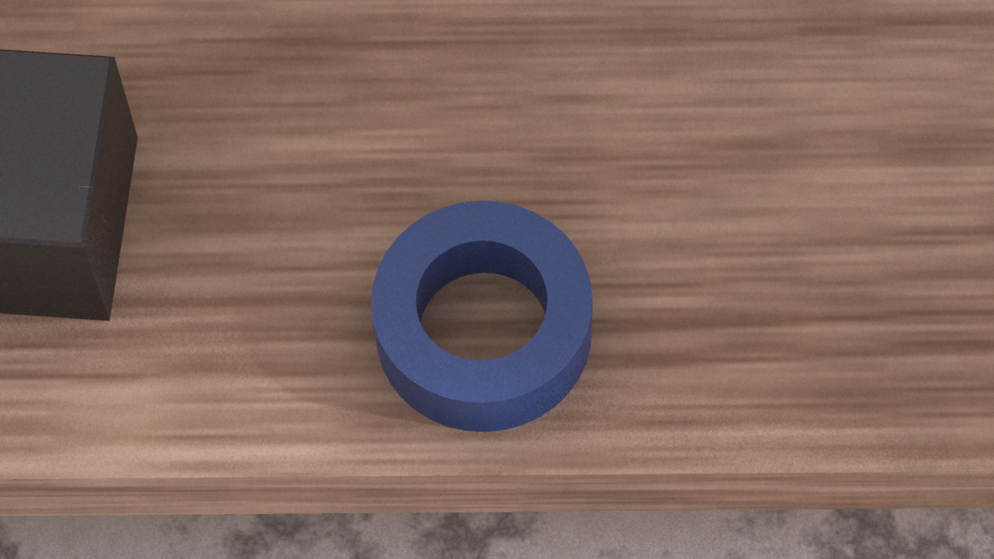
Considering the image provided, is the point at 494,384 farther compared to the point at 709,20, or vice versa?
the point at 709,20

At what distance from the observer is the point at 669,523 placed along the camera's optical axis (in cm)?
142.6

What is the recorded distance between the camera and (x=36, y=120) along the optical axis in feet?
2.392

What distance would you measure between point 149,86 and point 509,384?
0.435 feet

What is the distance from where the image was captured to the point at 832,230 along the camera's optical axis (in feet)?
2.498

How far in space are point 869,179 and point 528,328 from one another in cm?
9.6

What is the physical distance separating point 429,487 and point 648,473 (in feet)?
0.179

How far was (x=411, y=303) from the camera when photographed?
735mm

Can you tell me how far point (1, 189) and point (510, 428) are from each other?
0.136 meters

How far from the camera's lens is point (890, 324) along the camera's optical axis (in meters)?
0.750

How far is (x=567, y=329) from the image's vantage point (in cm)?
73.1

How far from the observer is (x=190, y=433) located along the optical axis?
0.743 metres

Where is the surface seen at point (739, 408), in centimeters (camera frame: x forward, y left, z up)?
(74.2, -6.0, -3.2)

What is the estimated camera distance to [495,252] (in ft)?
2.451

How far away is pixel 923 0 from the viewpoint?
788 millimetres

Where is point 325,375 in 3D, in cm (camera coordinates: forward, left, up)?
(74.8, 4.2, -2.4)

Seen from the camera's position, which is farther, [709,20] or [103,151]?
[709,20]

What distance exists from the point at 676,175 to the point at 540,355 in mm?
70

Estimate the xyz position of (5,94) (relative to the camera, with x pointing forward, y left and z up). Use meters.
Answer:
(0.732, 0.119, 0.045)

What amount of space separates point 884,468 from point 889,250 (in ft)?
0.191
